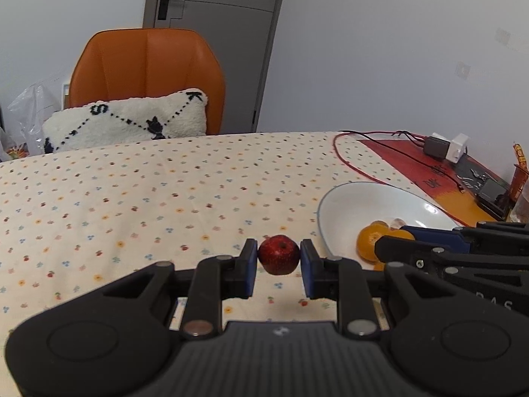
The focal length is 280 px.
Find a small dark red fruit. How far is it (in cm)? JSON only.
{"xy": [278, 253], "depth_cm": 13.8}
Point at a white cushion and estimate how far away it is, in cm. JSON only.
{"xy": [130, 124], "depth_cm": 64.3}
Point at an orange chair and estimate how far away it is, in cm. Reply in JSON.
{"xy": [148, 78], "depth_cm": 75.8}
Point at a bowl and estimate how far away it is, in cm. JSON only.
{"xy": [359, 202], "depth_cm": 35.1}
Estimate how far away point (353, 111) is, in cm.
126.9
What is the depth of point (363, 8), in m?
1.094
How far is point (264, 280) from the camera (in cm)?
24.8
